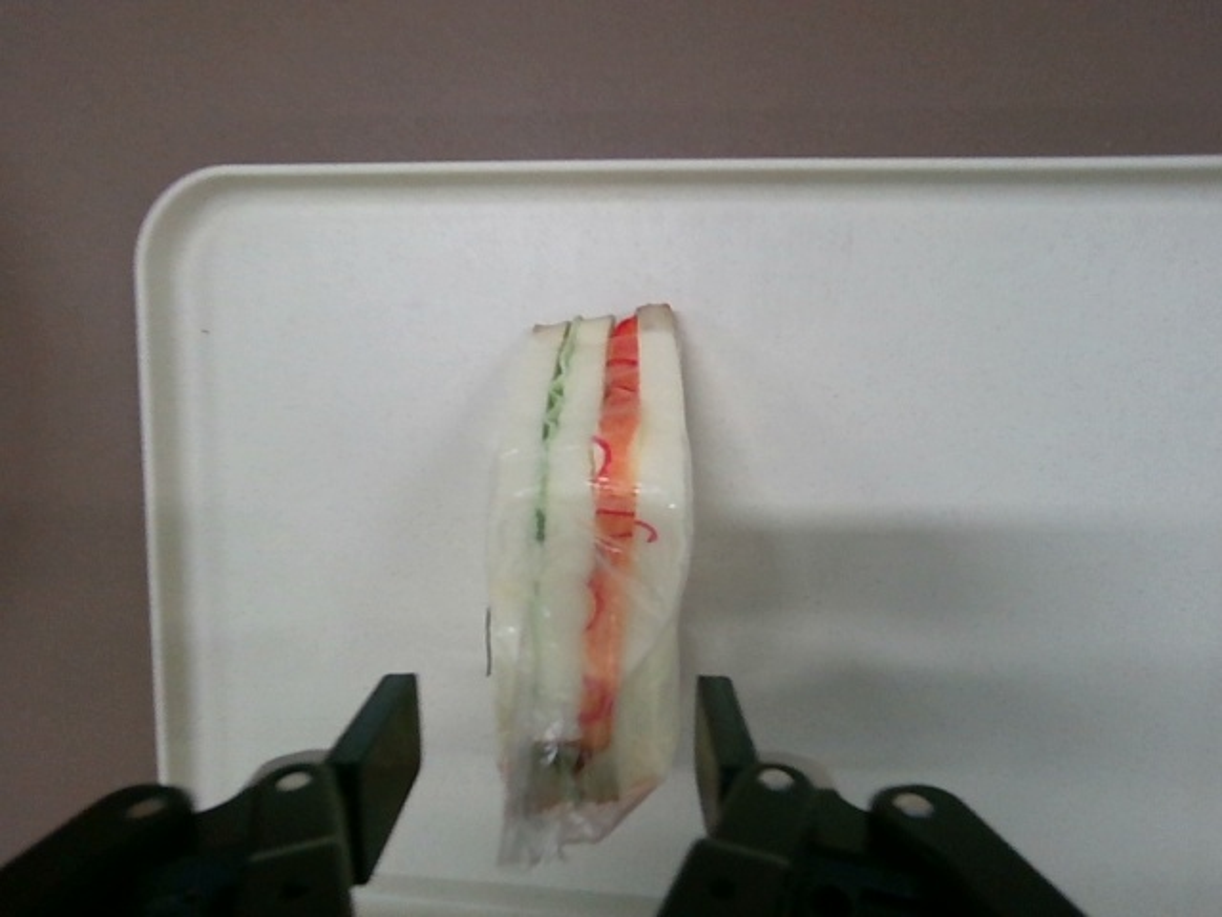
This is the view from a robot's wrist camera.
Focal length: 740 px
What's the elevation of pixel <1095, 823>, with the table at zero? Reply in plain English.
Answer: It's 0.0 cm up.
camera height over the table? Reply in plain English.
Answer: The camera is at 24.3 cm.
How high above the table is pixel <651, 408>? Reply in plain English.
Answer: Its height is 5.6 cm.
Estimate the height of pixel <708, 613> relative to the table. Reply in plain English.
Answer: It's 0.0 cm up.
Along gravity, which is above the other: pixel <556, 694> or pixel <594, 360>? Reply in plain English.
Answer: It's pixel <556, 694>.
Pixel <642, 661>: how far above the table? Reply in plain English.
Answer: Its height is 8.0 cm.
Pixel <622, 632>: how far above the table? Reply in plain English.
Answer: Its height is 8.1 cm.
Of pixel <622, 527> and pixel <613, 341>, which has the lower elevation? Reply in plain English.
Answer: Pixel <613, 341> is lower.
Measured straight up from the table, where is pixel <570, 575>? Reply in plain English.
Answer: Its height is 8.1 cm.
